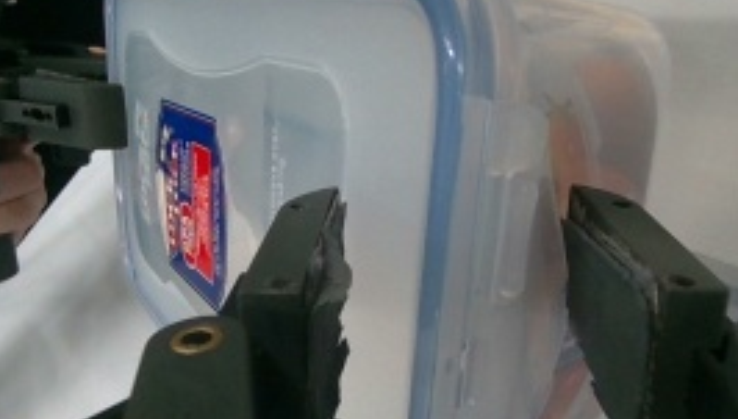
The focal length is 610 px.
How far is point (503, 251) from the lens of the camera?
0.086 metres

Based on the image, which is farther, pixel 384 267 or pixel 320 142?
pixel 320 142

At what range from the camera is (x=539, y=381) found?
102mm

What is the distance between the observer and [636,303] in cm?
7.3

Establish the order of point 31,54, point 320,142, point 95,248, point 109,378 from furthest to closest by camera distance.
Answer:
1. point 95,248
2. point 109,378
3. point 31,54
4. point 320,142

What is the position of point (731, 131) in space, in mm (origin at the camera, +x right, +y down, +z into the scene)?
(97, -21, 156)

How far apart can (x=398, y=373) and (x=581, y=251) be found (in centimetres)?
3.3

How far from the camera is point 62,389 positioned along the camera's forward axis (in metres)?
0.343

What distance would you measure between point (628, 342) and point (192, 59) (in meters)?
0.149

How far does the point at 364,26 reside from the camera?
9.4cm

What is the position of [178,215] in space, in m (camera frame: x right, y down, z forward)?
(-0.063, 0.002, 0.204)

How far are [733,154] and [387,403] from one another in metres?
0.118

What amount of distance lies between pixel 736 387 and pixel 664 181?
110 mm

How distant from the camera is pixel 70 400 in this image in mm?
332

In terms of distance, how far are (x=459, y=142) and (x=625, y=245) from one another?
0.026m

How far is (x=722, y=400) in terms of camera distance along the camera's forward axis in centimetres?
6.5

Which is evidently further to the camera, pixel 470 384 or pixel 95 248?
pixel 95 248

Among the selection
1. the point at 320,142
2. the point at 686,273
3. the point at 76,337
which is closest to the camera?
the point at 686,273

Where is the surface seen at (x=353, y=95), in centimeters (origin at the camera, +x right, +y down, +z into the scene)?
(-0.2, -1.9, 9.9)

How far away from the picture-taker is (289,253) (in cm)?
7.9

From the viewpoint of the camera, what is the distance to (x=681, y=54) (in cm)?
17.9

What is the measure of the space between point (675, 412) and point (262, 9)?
0.364ft
